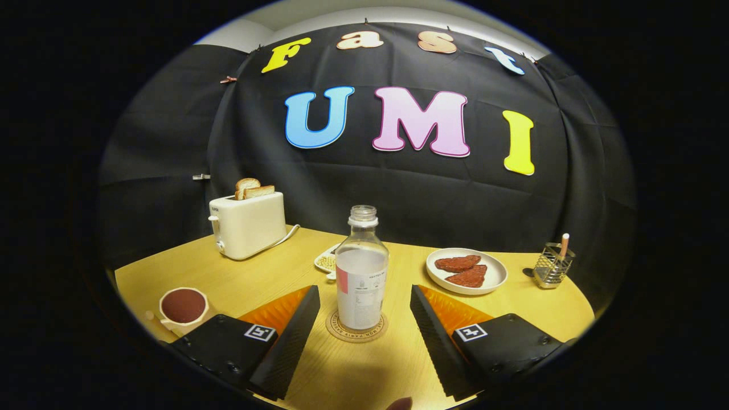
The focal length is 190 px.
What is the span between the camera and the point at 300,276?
0.34 meters

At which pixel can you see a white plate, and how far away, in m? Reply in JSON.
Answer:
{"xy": [467, 270], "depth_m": 0.344}

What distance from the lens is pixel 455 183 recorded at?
57.8 cm

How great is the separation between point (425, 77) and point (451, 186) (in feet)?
1.65

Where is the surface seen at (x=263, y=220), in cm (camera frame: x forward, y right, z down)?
(45.3, -28.8, 2.6)

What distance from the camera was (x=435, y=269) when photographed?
1.193 feet

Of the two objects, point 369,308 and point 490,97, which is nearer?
point 369,308

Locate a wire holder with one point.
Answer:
(554, 265)

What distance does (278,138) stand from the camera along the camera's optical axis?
27.74 inches

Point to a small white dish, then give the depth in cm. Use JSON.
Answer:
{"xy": [326, 261], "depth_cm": 38.7}

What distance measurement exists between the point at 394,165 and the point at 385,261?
50.9 centimetres

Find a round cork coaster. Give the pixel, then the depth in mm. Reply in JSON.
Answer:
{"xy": [356, 335], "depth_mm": 186}

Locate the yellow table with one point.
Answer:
(353, 370)

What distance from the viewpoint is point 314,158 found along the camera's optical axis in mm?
686

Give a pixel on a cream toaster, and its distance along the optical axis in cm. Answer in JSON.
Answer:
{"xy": [248, 223], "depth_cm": 39.8}

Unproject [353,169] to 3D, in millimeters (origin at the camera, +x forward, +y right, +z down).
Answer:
(657, -56, -178)

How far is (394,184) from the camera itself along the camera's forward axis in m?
0.63

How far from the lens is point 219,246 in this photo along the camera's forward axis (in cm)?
36.2

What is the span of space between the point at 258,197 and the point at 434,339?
0.51m

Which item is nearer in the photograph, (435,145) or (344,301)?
(344,301)

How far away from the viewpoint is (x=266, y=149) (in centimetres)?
73.4

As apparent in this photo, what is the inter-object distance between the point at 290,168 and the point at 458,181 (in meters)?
0.66
